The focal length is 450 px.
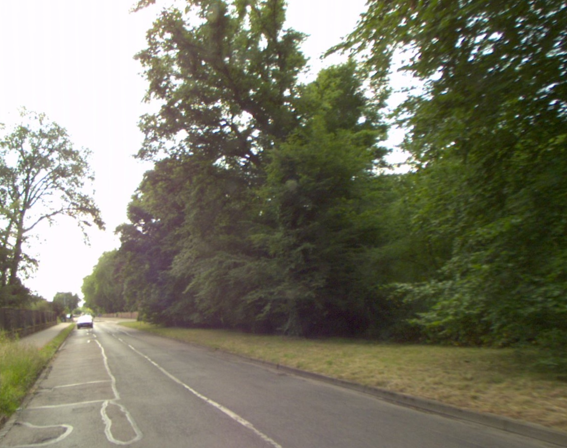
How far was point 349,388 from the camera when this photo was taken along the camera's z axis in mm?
9611

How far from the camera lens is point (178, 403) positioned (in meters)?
7.65

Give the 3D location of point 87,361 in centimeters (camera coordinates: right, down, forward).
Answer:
(-689, 468, 1428)

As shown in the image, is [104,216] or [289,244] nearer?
[289,244]

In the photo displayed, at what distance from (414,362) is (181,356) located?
303 inches

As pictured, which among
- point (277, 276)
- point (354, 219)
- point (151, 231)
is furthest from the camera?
point (151, 231)

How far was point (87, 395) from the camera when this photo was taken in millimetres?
8394

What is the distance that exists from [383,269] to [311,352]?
181 inches

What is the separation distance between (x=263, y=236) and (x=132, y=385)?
12.6 m

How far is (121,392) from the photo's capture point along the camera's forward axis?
8635 millimetres

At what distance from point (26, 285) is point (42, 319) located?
6.98 meters

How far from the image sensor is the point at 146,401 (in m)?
7.72

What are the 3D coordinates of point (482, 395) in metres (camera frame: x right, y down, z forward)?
(3.18, 2.85, 7.99)

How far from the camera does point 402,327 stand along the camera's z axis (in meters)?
18.3

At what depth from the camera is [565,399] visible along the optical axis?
743 centimetres

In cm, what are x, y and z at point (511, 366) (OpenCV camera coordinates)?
(494, 324, 1114)

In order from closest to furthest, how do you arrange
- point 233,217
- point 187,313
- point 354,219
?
point 354,219, point 233,217, point 187,313

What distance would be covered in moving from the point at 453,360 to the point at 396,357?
1.44 metres

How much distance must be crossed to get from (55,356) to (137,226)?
20.5 m

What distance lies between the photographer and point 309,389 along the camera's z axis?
396 inches

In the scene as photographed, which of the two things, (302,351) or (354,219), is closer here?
(302,351)

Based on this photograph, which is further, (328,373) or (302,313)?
(302,313)

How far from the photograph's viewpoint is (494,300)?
1085 centimetres
